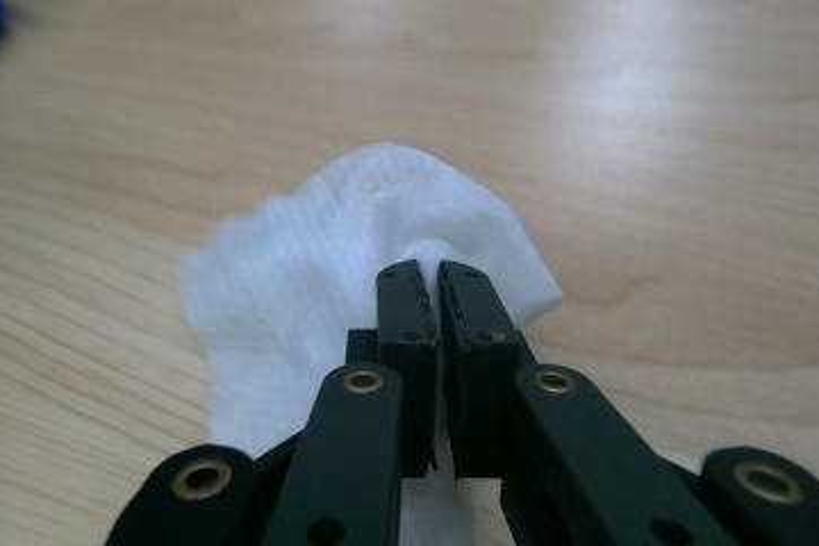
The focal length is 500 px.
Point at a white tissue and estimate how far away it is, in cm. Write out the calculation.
Location: (280, 276)
Edges: (207, 351), (506, 206)
Size in the image = sqrt((506 - 207)^2 + (351 - 206)^2) = 332 px
True size: about 8.3 cm
Depth = focal length * true size / size in the image = 500 * 8.3 / 332 = 12.5 cm
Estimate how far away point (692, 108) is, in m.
0.173
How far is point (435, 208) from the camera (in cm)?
13.0
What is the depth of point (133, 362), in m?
0.130
